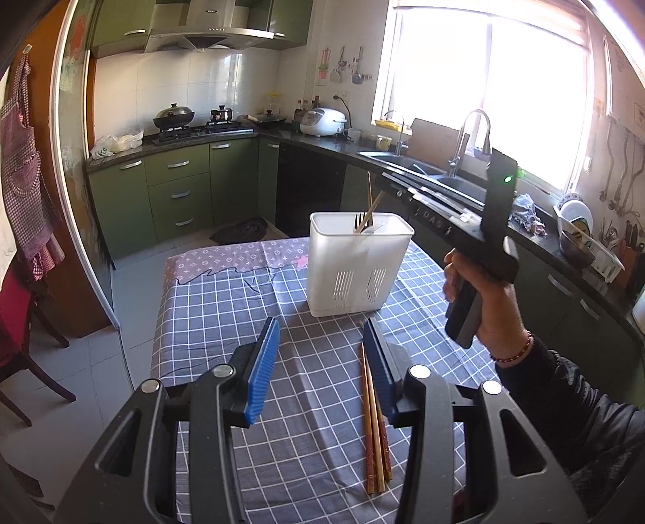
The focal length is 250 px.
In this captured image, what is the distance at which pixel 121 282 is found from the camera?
1287 mm

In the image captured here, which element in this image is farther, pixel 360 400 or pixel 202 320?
pixel 202 320

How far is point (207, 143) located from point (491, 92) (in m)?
1.84

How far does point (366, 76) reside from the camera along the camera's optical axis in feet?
4.60

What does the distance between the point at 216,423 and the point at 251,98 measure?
2.50 metres

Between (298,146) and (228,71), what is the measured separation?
3.944 ft

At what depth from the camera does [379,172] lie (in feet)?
3.42

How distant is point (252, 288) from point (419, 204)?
0.33 meters

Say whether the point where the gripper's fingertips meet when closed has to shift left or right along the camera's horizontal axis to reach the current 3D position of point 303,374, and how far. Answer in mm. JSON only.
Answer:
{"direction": "left", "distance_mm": 23}

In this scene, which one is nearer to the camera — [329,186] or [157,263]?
[329,186]

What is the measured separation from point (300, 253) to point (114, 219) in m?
1.50

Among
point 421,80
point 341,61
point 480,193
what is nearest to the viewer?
point 480,193

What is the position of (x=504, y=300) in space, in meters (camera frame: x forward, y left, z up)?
(0.195, -0.183, -0.036)

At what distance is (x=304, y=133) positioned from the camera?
160.6cm

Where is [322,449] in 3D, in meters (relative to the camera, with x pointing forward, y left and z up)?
(0.228, -0.002, -0.214)

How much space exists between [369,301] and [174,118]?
174.8cm

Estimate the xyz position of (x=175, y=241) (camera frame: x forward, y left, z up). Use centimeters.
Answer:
(164.5, 109.9, 17.3)

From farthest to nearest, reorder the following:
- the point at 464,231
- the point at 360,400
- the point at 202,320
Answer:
1. the point at 202,320
2. the point at 360,400
3. the point at 464,231

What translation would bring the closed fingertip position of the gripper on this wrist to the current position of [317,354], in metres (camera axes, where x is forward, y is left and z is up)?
(0.210, 0.004, -0.094)

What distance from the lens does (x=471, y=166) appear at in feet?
3.82

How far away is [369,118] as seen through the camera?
154.7 cm

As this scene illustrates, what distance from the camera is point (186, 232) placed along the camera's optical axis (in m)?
1.68

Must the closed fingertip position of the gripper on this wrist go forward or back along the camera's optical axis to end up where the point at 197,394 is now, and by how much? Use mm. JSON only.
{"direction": "back", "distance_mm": 67}

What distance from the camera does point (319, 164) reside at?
51.58 inches

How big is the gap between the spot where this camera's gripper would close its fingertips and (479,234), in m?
0.17

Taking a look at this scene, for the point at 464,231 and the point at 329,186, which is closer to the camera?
the point at 464,231

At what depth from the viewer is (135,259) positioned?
1461mm
